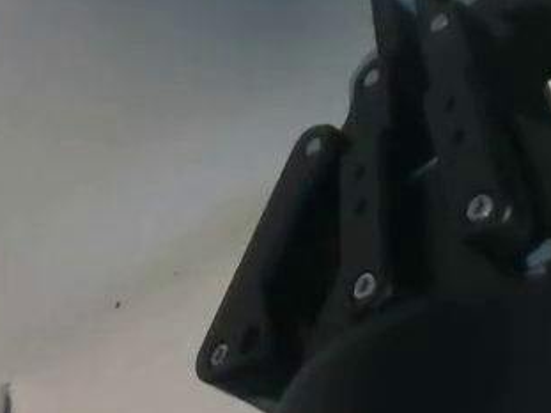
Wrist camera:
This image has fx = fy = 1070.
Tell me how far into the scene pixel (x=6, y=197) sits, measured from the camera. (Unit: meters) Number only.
0.527
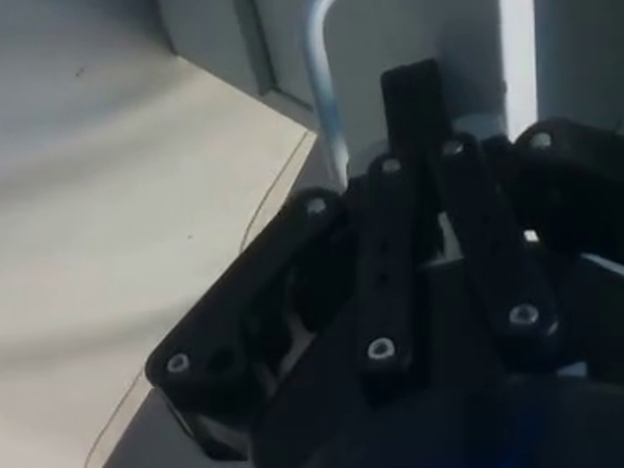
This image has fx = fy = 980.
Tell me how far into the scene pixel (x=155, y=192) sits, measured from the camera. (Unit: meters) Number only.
0.617
